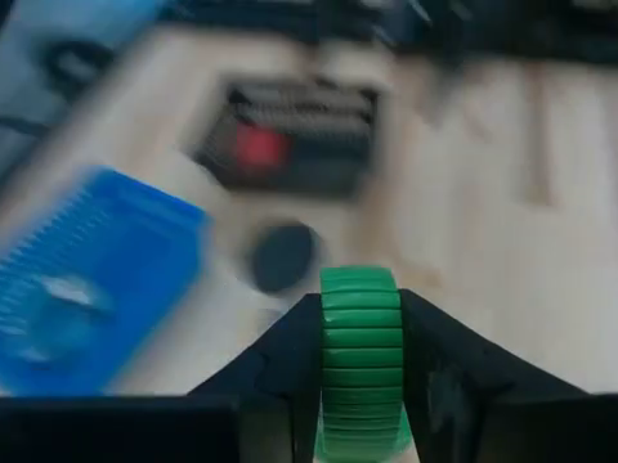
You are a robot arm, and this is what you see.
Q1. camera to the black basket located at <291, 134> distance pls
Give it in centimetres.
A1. 41.0cm.

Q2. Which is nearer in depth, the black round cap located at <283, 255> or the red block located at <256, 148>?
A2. The black round cap.

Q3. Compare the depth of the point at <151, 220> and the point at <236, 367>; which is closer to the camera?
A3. The point at <236, 367>.

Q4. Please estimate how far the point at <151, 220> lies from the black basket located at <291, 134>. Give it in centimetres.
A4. 15.6cm.

